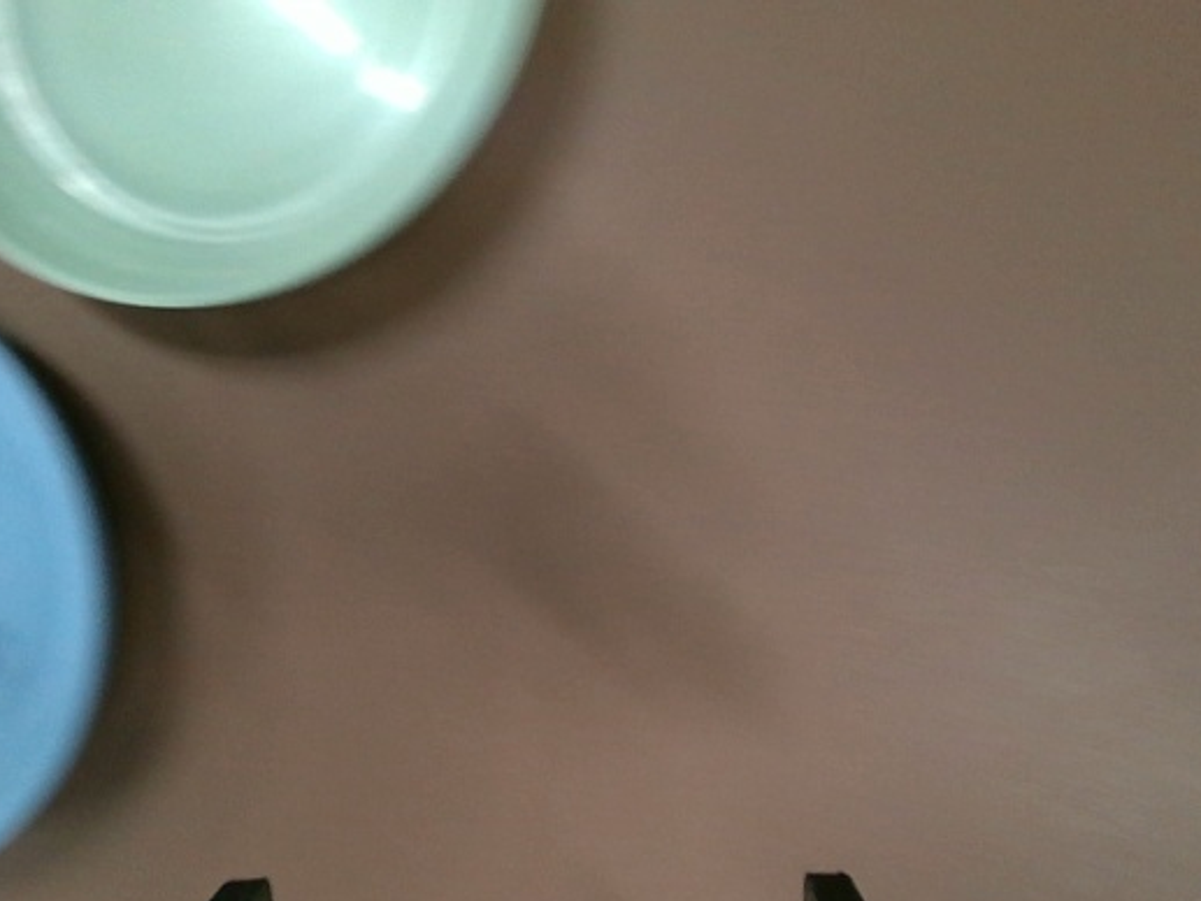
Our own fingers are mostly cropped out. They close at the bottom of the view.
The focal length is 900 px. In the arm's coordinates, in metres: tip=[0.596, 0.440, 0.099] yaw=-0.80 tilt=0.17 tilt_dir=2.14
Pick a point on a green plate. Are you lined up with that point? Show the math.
Green plate: pixel (154, 152)
Going straight down, the gripper lands at: (614, 738)
Offset right in the image: about -0.131 m
Offset up in the image: about 0.171 m
Image right, in the arm's axes = (cos(yaw), sin(yaw)) = (cos(-0.80), sin(-0.80)) = (0.697, -0.717)
Image up, in the arm's axes = (-sin(yaw), cos(yaw)) = (0.717, 0.697)
Move = offset right * image right + offset up * image up = -0.131 * (0.697, -0.717) + 0.171 * (0.717, 0.697) = (0.031, 0.213) m
Target = tip + move = (0.596, 0.440) + (0.031, 0.213) = (0.627, 0.653) m
Distance to move = sqrt(0.031^2 + 0.213^2) = 0.215 m
Lined up (within 0.02 m)? 0.215 >= 0.02, so no
